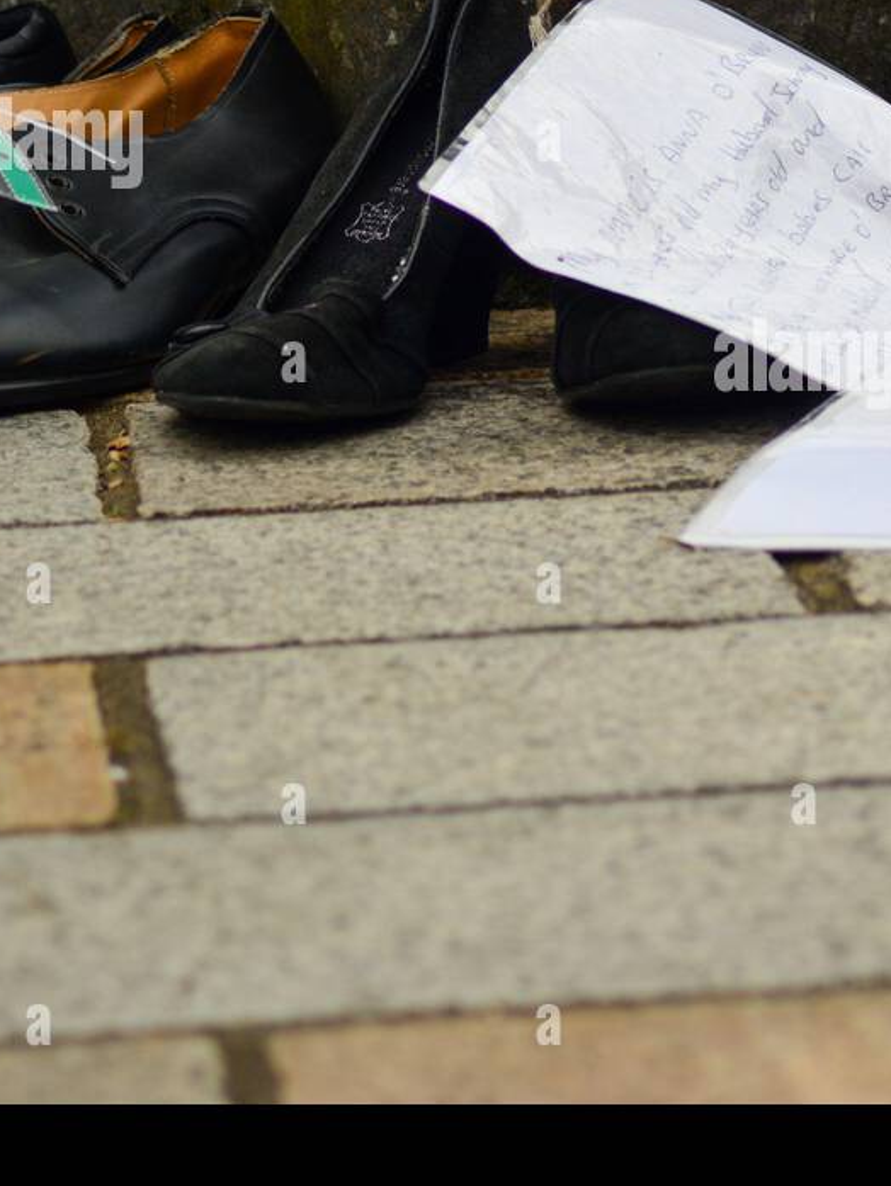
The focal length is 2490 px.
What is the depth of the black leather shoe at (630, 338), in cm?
211.5
